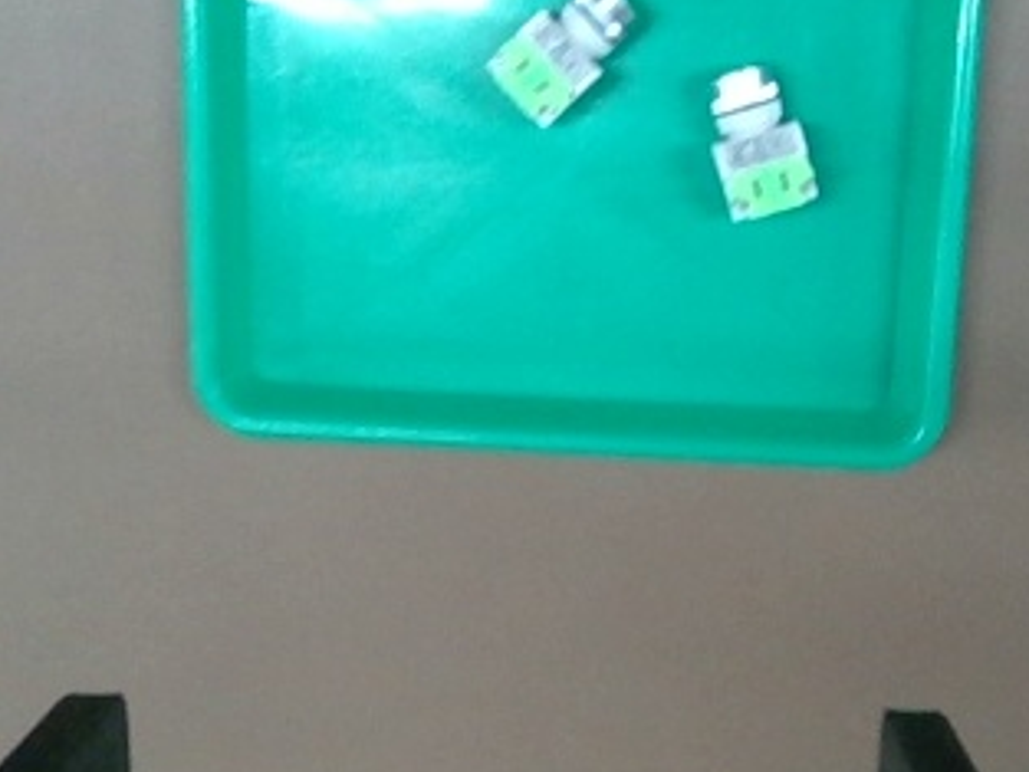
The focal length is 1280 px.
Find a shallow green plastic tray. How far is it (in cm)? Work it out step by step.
Pixel: (425, 267)
Endpoints: (187, 155), (969, 171)
Apparent span = √((969 − 187)² + (171 − 155)²) = 782 px
Physical span ≈ 33.7 cm
Distance = focal length × physical span ÷ apparent span = 1280 × 33.7 ÷ 782 = 55.2 cm
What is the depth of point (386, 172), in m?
0.576
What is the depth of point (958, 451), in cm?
58.3
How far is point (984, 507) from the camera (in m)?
0.587
